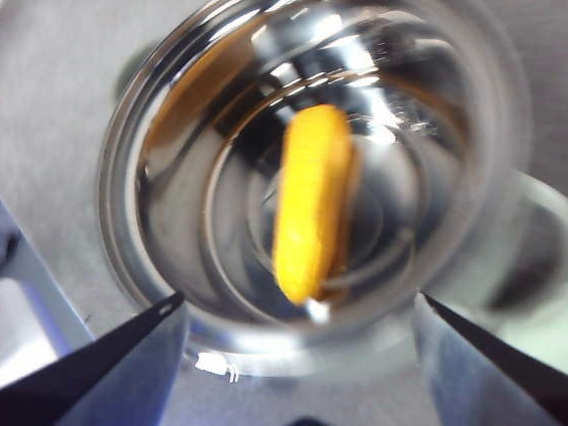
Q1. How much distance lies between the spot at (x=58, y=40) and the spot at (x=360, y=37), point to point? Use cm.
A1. 46.8 cm

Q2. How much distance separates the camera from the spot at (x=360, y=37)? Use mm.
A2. 304 mm

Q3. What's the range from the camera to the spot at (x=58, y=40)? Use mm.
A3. 604 mm

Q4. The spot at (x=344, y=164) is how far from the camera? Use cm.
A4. 30.0 cm

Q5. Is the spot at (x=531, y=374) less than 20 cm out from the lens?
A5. yes

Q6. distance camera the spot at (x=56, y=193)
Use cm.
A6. 49.8 cm

